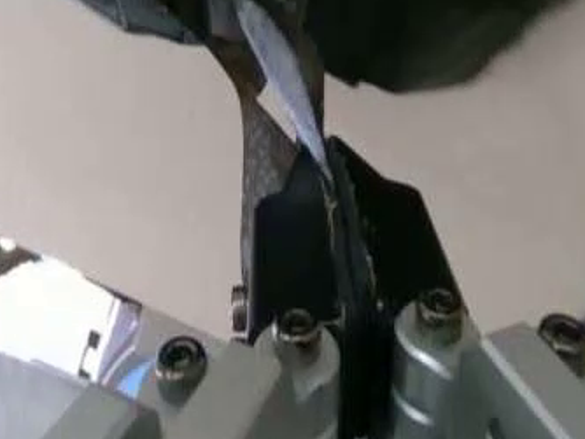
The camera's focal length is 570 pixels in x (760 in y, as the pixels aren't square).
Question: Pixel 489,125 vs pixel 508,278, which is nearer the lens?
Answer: Pixel 489,125.

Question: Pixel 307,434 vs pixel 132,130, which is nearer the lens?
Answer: Pixel 307,434.

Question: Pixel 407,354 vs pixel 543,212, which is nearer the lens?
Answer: Pixel 407,354.

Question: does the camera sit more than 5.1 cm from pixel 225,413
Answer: Yes.

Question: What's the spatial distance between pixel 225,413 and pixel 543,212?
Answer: 53.8 cm.

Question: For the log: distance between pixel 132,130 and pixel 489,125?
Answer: 34.0 cm.

